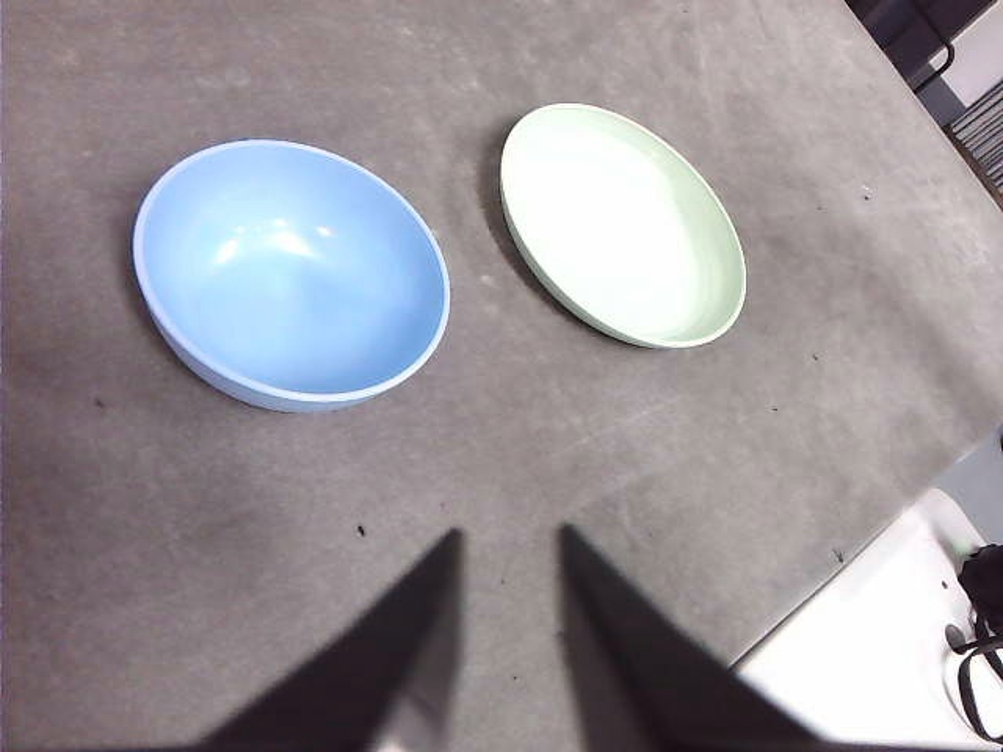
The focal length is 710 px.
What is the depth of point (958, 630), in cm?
49.0
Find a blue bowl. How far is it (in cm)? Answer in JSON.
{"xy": [293, 281], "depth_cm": 35.8}
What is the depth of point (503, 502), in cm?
37.2
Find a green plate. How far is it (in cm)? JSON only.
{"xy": [618, 226], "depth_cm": 51.3}
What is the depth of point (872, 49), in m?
0.918
